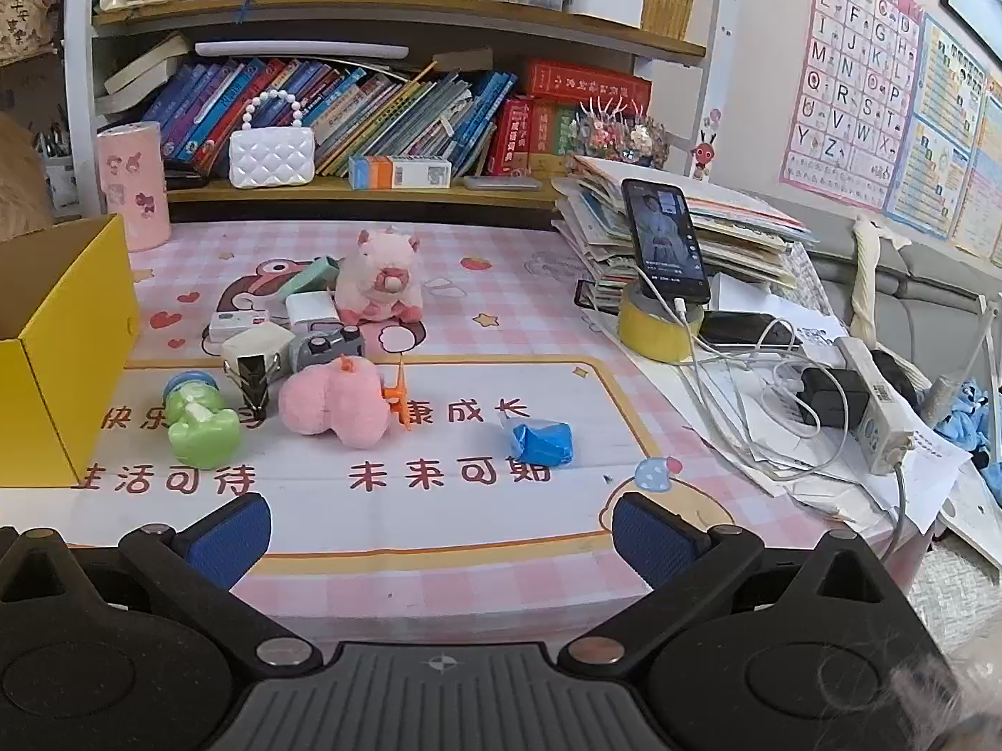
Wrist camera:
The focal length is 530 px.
Prompt: If you cut the photo in half but wanted to keep the green dinosaur toy, which half would you throw away, left or right?
Response: right

Prompt: To stop the yellow tape roll from being pushed sideways into the upright pink plush pig, which side of the yellow tape roll should a stopper go on, left or right, as the camera sees it?
Response: left

Prompt: Camera's view: is rightward or leftward the way to push the power strip so it ends up touching the yellow tape roll?
Response: leftward

Prompt: Is this statement true or false: the upright pink plush pig is not to the left of the green dinosaur toy?
Response: true

Prompt: If the power strip and the blue wrapped packet located at (541, 442) were both pushed leftward across the camera's view, which of the blue wrapped packet located at (541, 442) or the power strip would be in the lead?
Response: the blue wrapped packet

